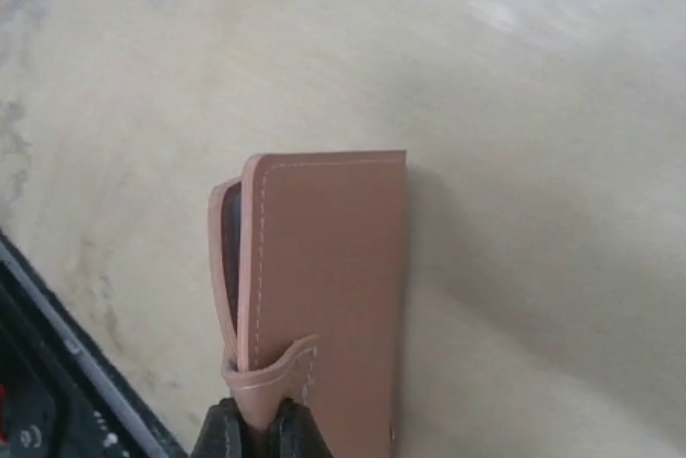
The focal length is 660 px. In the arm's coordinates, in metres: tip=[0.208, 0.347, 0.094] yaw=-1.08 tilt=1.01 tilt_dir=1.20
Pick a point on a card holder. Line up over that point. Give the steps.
Card holder: pixel (330, 285)
Where the gripper would land: (335, 368)
Error right in the picture ≈ -0.001 m
Error up in the picture ≈ 0.021 m
Picture right, in the arm's axes = (cos(yaw), sin(yaw)) = (cos(-1.08), sin(-1.08)) = (0.471, -0.882)
Picture up, in the arm's axes = (-sin(yaw), cos(yaw)) = (0.882, 0.471)
Move = error right × picture right + error up × picture up = -0.001 × (0.471, -0.882) + 0.021 × (0.882, 0.471) = (0.018, 0.011) m
New position = tip + move = (0.208, 0.347) + (0.018, 0.011) = (0.226, 0.358) m
Length of the move = √(0.018² + 0.011²) = 0.021 m
Lined up already (within 0.02 m)? 0.021 ≥ 0.02, so no
